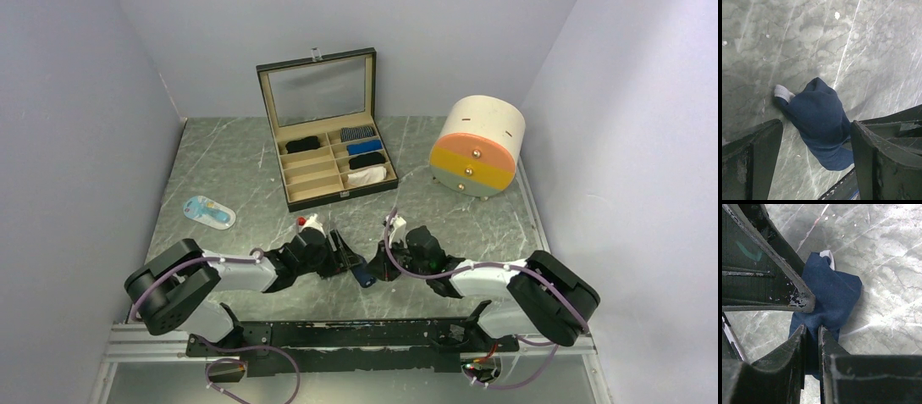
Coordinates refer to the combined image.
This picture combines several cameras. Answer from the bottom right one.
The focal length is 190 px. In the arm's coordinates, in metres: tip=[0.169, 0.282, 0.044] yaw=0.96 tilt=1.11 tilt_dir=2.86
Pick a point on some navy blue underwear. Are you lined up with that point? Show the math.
Navy blue underwear: pixel (832, 292)
Where the gripper would land if it went straight down: (835, 329)
Gap right in the picture ≈ 0.015 m
Gap up in the picture ≈ 0.030 m
Picture right, in the arm's axes = (cos(yaw), sin(yaw)) = (cos(0.96), sin(0.96)) = (0.574, 0.819)
Picture up, in the arm's axes = (-sin(yaw), cos(yaw)) = (-0.819, 0.574)
Move = gap right * picture right + gap up * picture up = 0.015 * (0.574, 0.819) + 0.030 * (-0.819, 0.574) = (-0.016, 0.030) m
Goal = tip + move = (0.169, 0.282) + (-0.016, 0.030) = (0.153, 0.312) m
Distance to move = sqrt((-0.016)^2 + 0.030^2) = 0.034 m
Lined up (within 0.02 m)? 0.034 >= 0.02, so no
